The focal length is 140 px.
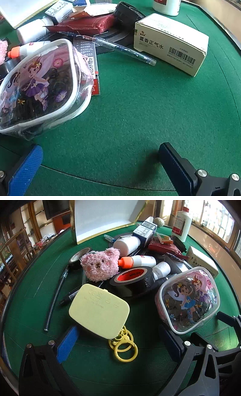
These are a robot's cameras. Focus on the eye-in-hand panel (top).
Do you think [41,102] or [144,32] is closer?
[41,102]

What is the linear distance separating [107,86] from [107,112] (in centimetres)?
3.3

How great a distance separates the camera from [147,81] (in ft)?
0.528

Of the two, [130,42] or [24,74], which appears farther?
[130,42]

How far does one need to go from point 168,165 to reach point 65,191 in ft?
0.276

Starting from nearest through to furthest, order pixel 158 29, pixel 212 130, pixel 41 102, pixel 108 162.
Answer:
pixel 41 102, pixel 108 162, pixel 212 130, pixel 158 29

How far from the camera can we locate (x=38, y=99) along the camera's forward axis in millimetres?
87

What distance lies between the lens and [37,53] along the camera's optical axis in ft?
0.330

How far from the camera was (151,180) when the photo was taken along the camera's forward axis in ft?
0.324

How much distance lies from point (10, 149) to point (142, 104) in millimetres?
145

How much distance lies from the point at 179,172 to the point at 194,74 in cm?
13.5

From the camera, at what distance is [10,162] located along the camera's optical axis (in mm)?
92

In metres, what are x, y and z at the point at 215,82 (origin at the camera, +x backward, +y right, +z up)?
(-0.172, 0.143, 0.024)

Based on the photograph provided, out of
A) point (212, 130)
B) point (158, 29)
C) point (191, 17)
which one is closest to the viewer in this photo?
point (212, 130)

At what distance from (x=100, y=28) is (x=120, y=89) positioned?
0.285 feet

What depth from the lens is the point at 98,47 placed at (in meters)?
0.193

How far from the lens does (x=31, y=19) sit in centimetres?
29.6

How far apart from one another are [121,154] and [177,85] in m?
0.105

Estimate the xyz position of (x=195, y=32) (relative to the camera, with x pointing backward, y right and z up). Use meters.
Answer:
(-0.169, 0.116, 0.097)

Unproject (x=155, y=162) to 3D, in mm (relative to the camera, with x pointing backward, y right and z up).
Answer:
(-108, 32, -54)

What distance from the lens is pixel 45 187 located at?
8.6cm

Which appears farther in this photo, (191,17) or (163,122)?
(191,17)

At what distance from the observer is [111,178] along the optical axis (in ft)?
0.322
